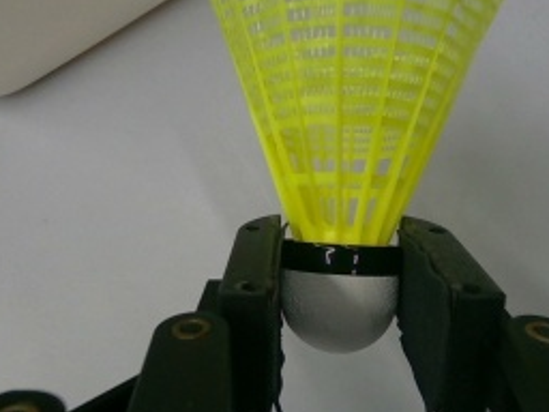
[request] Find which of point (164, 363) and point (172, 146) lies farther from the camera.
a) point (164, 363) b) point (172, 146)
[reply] b
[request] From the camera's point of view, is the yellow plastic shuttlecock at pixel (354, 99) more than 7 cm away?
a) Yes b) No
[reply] a
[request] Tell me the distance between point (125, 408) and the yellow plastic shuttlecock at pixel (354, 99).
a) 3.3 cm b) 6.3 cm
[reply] b
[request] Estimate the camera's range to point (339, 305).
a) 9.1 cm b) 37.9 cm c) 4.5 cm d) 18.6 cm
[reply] a
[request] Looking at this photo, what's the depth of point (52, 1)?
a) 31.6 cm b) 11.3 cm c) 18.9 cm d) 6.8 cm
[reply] c
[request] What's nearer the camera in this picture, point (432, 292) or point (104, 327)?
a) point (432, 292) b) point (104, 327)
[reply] a
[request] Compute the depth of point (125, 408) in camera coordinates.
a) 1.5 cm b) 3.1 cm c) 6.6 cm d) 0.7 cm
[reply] c
